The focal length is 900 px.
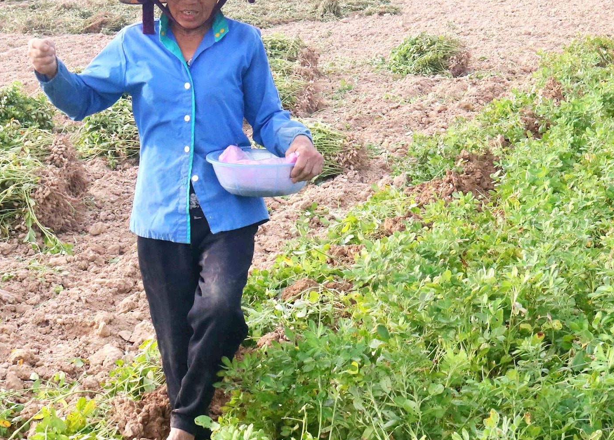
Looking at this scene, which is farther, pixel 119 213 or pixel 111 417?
pixel 119 213

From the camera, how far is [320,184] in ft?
22.6

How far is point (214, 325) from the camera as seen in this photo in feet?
10.1

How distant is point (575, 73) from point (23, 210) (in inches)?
223

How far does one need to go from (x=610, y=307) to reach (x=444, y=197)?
2.45m

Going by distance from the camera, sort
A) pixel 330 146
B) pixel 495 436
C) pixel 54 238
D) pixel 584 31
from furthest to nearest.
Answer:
pixel 584 31 → pixel 330 146 → pixel 54 238 → pixel 495 436

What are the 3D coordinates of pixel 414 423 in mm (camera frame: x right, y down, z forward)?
(345, 656, 2902)

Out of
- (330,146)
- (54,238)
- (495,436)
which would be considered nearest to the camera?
(495,436)

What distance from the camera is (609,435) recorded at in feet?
8.67

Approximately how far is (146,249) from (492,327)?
135cm

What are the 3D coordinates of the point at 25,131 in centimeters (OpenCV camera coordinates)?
(-232, -73, 735)

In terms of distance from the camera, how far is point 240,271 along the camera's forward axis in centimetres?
315

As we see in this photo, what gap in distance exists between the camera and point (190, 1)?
3.14 metres

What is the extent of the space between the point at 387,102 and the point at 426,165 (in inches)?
106

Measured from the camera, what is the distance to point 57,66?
3.00 meters

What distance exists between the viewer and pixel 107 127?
8.03 meters

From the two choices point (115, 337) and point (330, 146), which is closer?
point (115, 337)

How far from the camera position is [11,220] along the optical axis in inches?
234

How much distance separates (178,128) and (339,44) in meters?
10.3

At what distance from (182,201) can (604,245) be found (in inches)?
86.2

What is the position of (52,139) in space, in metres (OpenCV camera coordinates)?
(-2.02, -0.64, 7.08)

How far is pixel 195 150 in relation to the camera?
3.17 m
